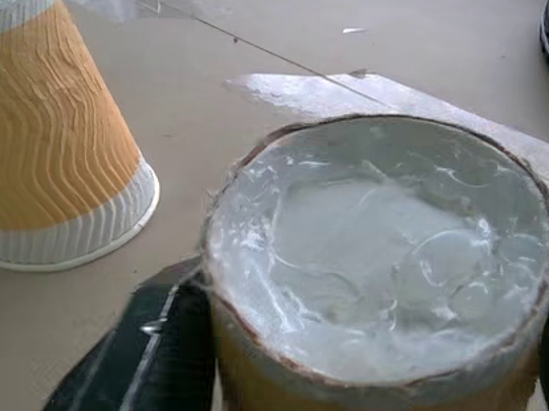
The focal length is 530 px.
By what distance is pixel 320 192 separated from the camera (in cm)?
8.8

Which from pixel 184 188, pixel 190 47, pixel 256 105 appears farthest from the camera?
pixel 190 47

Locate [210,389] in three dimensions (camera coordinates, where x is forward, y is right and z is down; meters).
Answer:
(0.089, -0.011, 0.031)

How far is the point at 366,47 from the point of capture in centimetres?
28.6

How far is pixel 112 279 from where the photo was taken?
0.185m

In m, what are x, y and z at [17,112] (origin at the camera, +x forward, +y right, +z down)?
(0.159, -0.075, -0.027)

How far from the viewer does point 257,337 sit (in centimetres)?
6.9

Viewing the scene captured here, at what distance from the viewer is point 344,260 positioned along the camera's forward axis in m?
0.078

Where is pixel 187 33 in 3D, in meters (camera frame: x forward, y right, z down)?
(0.320, -0.052, -0.104)

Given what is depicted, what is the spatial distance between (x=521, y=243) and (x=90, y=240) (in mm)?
153

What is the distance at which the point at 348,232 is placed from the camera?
3.22 inches

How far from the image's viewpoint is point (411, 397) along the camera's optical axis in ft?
0.204

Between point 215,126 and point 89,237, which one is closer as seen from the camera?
point 89,237

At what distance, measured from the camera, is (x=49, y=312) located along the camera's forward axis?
0.178m

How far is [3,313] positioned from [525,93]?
234 mm

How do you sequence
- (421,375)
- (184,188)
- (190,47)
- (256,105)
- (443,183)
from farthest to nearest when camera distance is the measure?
(190,47) → (256,105) → (184,188) → (443,183) → (421,375)

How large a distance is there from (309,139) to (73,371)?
2.06 inches

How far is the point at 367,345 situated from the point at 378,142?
0.126 ft

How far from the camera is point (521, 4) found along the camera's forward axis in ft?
1.003

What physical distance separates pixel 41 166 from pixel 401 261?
0.132 m

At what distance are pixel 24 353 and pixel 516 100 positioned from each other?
0.733ft

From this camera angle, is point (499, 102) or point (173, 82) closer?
point (499, 102)

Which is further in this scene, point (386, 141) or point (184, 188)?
point (184, 188)
